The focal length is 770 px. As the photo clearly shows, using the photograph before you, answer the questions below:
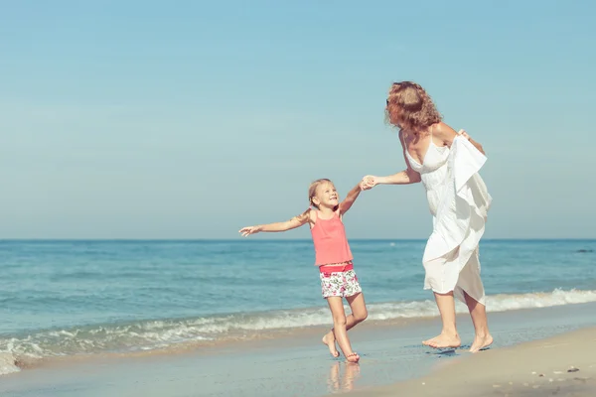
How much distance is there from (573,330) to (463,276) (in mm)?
3040

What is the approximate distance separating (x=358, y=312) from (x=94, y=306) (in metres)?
8.37

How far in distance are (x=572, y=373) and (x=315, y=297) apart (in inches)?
408

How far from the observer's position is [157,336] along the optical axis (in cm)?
919

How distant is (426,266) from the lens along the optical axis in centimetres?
578

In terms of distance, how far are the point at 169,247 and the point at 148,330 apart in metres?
55.3

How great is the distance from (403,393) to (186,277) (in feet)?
59.2

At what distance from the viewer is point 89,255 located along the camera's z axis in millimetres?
40344

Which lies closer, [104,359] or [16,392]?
[16,392]

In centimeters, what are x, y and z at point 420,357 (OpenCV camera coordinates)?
(97, 126, 611)

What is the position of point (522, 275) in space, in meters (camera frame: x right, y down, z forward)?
(6.79, 2.32, 23.30)

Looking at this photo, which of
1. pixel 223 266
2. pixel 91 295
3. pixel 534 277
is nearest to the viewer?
pixel 91 295

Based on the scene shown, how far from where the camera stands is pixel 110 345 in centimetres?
863

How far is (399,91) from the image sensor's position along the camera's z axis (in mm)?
5723

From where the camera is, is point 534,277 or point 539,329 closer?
point 539,329

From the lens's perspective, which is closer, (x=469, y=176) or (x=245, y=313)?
(x=469, y=176)

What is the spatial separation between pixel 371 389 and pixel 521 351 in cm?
154

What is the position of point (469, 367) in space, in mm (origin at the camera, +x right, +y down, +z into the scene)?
(1141, 1128, 5137)

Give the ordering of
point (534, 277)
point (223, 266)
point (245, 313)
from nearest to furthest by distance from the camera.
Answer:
point (245, 313) < point (534, 277) < point (223, 266)

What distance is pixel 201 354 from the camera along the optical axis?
25.5ft

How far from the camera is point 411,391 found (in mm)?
4578

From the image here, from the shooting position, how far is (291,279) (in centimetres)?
2102

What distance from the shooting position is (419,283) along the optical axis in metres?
19.3
